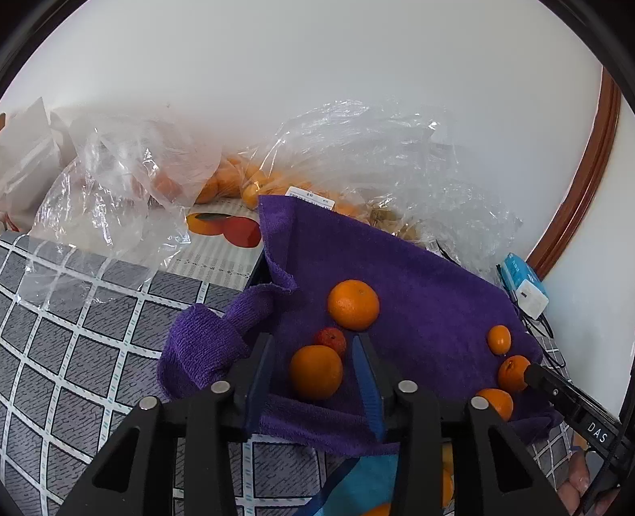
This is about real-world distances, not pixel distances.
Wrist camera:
the spot at pixel column 419, row 409 ↔ the spot at pixel column 256, row 94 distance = 37.4 cm
the spot at pixel column 453, row 177 ↔ the spot at pixel column 388, row 379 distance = 36.1 cm
the spot at pixel column 155, row 226 ↔ the spot at pixel column 241, row 79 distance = 25.0 cm
the spot at pixel column 453, row 177 depth (from camera) = 33.3 cm
the spot at pixel column 155, row 226 z-depth = 16.5 cm
the spot at pixel column 146, row 393 vs the spot at pixel column 419, row 409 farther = the spot at pixel column 146, row 393
